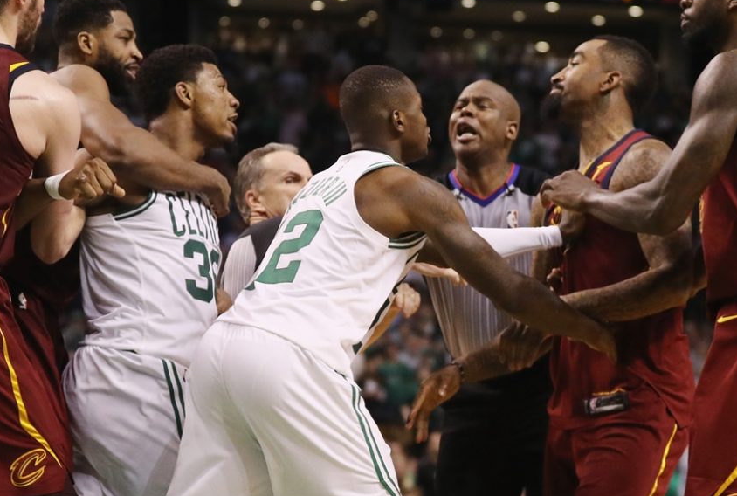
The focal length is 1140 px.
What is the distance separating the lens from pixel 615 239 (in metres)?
4.46

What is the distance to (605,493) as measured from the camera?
165 inches

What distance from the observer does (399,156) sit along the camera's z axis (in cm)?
419

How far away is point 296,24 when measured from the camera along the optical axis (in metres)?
23.2

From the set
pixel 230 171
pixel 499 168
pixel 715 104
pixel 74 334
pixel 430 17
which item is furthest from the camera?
pixel 430 17

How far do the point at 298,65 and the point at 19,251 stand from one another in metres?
15.1

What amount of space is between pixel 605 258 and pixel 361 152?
110 cm

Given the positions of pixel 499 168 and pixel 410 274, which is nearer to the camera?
pixel 499 168

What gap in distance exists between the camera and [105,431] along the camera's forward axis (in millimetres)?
4101

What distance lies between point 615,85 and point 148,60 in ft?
6.44

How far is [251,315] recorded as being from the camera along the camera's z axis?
379 centimetres

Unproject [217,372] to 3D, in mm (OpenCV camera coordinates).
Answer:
(-491, 406, 3735)

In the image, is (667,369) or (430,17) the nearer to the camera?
(667,369)

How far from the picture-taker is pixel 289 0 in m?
22.2

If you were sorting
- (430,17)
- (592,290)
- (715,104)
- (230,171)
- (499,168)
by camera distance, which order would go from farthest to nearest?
(430,17), (230,171), (499,168), (592,290), (715,104)

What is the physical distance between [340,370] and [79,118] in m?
1.25

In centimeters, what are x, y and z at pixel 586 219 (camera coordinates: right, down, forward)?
(86, -11, 451)

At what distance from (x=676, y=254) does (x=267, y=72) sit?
15027 mm

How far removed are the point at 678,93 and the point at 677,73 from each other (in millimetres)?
2782

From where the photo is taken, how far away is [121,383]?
13.6 feet

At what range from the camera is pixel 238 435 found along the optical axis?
3.79 metres

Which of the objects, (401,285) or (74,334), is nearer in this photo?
(401,285)

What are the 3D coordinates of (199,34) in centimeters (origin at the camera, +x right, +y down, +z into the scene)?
(-307, -388, 2082)
